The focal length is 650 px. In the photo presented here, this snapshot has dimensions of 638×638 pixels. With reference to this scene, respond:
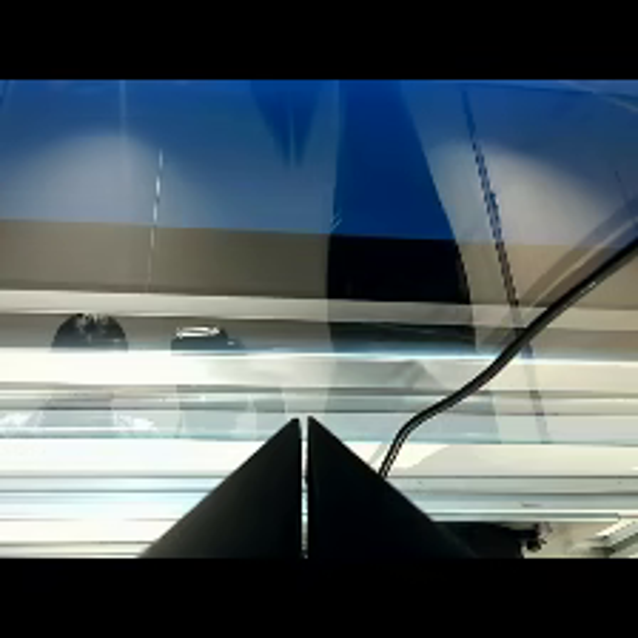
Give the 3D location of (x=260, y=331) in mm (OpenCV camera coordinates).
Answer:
(-10, -13, 386)

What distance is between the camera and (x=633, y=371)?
420 millimetres

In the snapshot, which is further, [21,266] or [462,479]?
[462,479]

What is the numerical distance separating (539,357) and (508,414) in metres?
0.054

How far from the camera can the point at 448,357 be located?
40.8 centimetres

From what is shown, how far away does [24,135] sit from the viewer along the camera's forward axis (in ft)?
1.291

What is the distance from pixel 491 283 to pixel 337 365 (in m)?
0.109

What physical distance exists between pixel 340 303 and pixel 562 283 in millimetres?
142

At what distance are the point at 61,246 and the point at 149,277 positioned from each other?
5.3cm

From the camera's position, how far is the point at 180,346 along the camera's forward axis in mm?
382

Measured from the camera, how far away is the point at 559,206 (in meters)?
0.429

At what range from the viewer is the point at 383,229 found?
40.1 centimetres

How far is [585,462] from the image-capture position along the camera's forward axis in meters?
0.497

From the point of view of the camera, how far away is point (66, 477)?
1.545 feet

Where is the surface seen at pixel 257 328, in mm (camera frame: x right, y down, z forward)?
(-11, -15, 386)

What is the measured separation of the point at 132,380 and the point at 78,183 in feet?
0.398

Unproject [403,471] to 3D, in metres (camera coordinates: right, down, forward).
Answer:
(0.097, 0.091, 0.505)

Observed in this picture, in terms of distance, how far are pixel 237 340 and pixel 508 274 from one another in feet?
0.573

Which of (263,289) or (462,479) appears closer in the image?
(263,289)

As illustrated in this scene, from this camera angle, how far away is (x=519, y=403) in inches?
17.58
